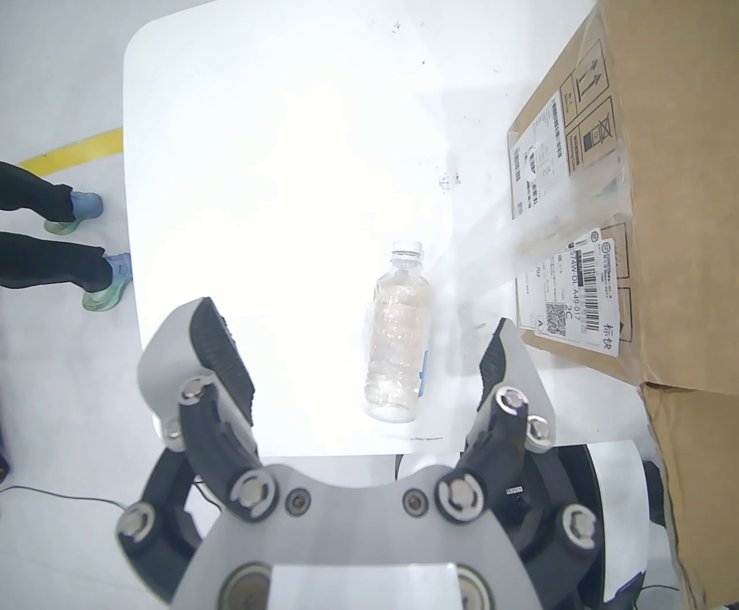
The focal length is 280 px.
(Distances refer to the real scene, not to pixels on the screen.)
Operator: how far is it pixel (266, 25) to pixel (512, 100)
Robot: about 30.7 centimetres
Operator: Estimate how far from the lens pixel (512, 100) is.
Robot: about 29.3 centimetres
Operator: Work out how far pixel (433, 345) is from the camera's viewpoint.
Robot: about 31.9 centimetres
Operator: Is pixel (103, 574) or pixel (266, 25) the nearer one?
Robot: pixel (266, 25)
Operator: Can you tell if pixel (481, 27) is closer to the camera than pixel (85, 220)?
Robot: yes
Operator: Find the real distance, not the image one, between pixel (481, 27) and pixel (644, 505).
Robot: about 96.6 centimetres
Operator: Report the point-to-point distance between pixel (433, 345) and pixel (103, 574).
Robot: about 189.2 centimetres
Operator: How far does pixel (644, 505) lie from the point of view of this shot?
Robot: about 55.7 centimetres
